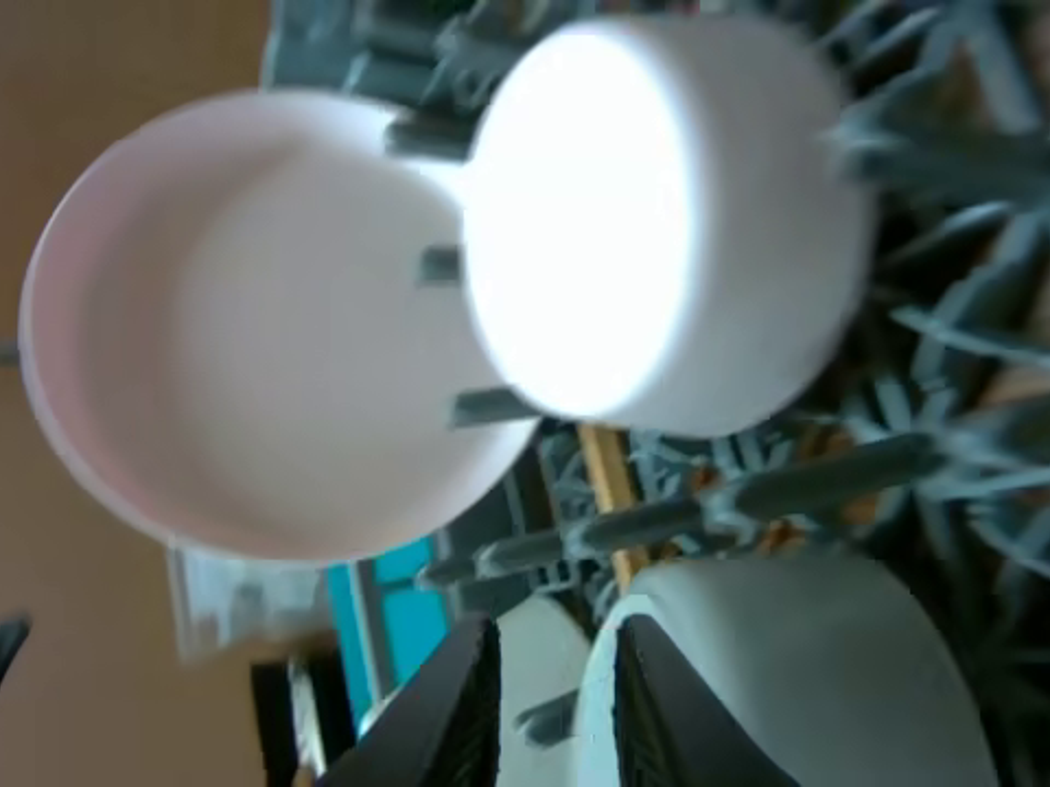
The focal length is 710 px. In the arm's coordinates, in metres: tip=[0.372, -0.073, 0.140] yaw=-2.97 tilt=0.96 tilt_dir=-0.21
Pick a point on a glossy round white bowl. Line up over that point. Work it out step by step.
Glossy round white bowl: at (246, 359)
Going straight down, the gripper lands at: (958, 505)
Gap right in the image ≈ -0.202 m
Gap up in the image ≈ 0.026 m
Image right, in the arm's axes = (cos(yaw), sin(yaw)) = (cos(-2.97), sin(-2.97)) = (-0.985, -0.171)
Image up, in the arm's axes = (-sin(yaw), cos(yaw)) = (0.171, -0.985)
Move = gap right * image right + gap up * image up = -0.202 * (-0.985, -0.171) + 0.026 * (0.171, -0.985) = (0.203, 0.009) m
Target = tip + move = (0.372, -0.073) + (0.203, 0.009) = (0.575, -0.064) m
Distance to move = sqrt(0.203^2 + 0.009^2) = 0.203 m
Lined up to begin with (within 0.02 m)? 0.203 >= 0.02, so no
